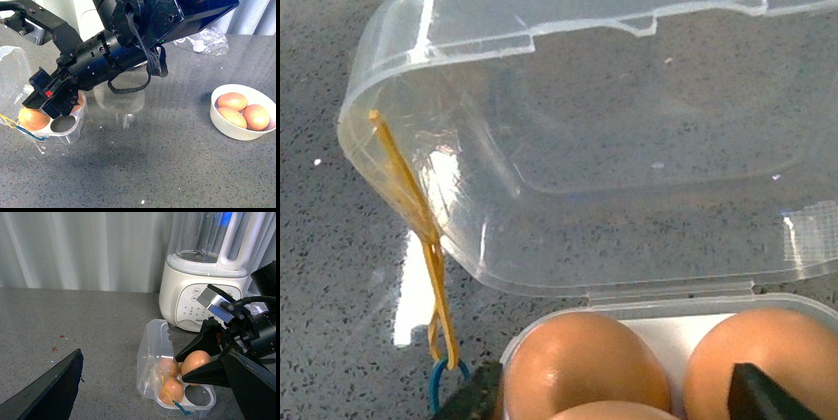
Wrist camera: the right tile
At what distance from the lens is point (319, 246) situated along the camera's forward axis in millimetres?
241

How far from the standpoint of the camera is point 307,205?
0.258m

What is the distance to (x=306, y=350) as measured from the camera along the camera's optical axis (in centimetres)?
21.0

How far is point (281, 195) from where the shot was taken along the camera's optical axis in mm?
267

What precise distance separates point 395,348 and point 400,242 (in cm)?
4.9

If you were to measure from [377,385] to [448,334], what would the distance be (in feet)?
0.298

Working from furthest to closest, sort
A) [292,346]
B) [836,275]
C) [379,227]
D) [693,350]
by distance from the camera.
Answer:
[379,227] → [292,346] → [836,275] → [693,350]

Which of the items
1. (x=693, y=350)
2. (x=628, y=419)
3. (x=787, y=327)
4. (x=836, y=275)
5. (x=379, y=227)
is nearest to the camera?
(x=628, y=419)

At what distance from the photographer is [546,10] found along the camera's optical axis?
0.231 feet

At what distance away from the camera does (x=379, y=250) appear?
233 millimetres

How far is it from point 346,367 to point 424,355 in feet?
0.105

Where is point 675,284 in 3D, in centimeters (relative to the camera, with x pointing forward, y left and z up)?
(16.3, -3.6, -2.3)

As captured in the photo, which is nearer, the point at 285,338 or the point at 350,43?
the point at 285,338

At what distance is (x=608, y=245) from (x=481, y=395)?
0.354ft

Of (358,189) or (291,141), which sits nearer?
(358,189)

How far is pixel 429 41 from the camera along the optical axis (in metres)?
0.072

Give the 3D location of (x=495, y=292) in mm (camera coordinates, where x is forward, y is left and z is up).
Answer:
(208, 24, -32)

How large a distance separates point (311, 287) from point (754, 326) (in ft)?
0.608

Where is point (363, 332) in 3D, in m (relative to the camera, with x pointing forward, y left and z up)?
(0.209, 0.077, -0.049)

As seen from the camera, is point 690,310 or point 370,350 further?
point 370,350

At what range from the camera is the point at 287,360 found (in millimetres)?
209

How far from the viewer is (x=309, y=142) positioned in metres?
0.287

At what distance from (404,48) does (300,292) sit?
18.8cm
